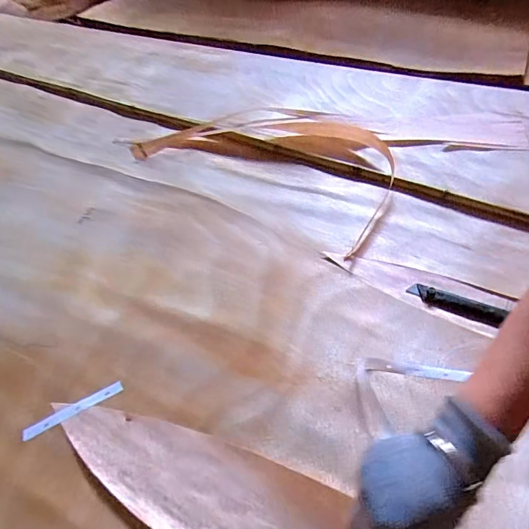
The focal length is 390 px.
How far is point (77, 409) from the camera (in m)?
0.444
